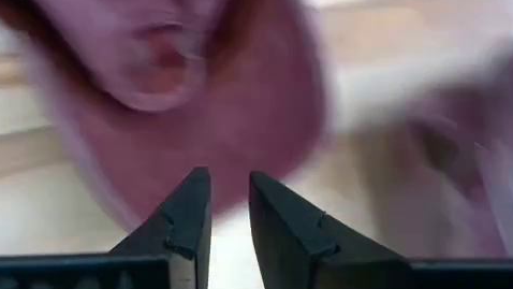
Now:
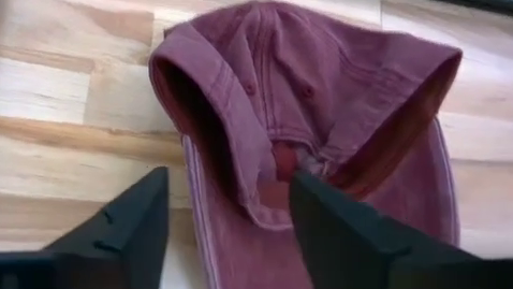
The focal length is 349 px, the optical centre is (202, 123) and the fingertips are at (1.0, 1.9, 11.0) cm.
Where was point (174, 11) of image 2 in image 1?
out of view
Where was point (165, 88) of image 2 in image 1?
out of view
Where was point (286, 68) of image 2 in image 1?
out of view
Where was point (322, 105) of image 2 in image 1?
out of view
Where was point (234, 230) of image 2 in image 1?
[116, 124]
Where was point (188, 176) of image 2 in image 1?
[39, 84]
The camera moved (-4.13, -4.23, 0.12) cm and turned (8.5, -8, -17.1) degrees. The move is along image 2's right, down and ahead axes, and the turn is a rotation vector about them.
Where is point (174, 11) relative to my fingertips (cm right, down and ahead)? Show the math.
Match in image 1: out of view, so can't triangulate
Estimated depth ≈ 24.1 cm
Right of the camera = (x − centre x) × depth ÷ focal length = (174 − 202) × 24.1 ÷ 349 = -1.9 cm
Down from the camera = (y − centre y) × depth ÷ focal length = (11 − 123) × 24.1 ÷ 349 = -7.7 cm
From the fingertips = (right, down, depth) − fingertips = (-1.9, -7.7, 24.1) − (1.0, 1.9, 11.0) = (-2.9, -9.6, 13.1) cm
Would the fingertips close on that exact spot? no
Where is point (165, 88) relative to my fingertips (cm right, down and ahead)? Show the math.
Match in image 1: out of view, so can't triangulate
Estimated depth ≈ 15.7 cm
Right of the camera = (x − centre x) × depth ÷ focal length = (165 − 202) × 15.7 ÷ 349 = -1.7 cm
Down from the camera = (y − centre y) × depth ÷ focal length = (88 − 123) × 15.7 ÷ 349 = -1.6 cm
From the fingertips = (right, down, depth) − fingertips = (-1.7, -1.6, 15.7) − (1.0, 1.9, 11.0) = (-2.7, -3.5, 4.7) cm
Would the fingertips close on that exact spot? no
